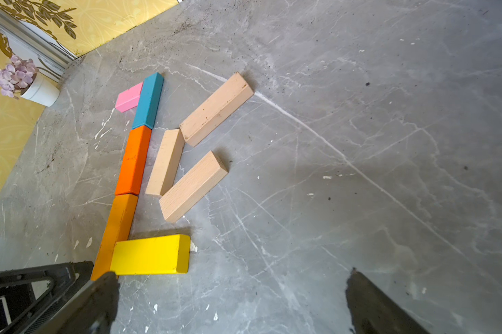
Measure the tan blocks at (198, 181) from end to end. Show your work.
Real span ≈ 7.7 cm
Edges: (163, 215), (219, 161)
Span in pixels = √((219 − 163)² + (215 − 161)²) = 78 px
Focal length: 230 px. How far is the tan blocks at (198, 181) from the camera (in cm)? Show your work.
Distance = focal length × real span ÷ span in pixels = 230 × 7.7 ÷ 78 = 22.7 cm
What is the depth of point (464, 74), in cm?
16.1
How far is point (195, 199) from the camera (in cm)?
22.9
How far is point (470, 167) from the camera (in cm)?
13.9
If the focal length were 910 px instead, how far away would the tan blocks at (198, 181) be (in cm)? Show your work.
Distance = focal length × real span ÷ span in pixels = 910 × 7.7 ÷ 78 = 89.8 cm
